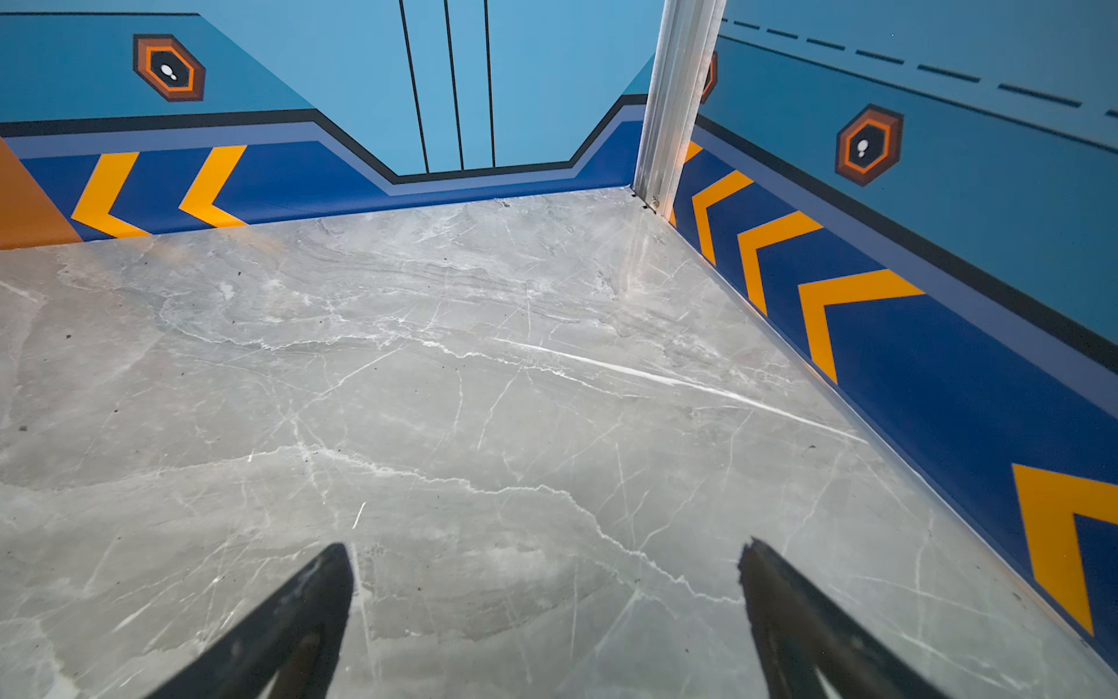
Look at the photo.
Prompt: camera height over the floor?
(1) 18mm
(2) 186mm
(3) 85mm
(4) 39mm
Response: 2

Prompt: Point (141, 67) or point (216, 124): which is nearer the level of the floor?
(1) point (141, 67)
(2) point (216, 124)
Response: 2

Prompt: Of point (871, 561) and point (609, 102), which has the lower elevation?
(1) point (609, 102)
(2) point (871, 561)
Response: 2

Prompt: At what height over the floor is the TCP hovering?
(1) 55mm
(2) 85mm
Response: 2

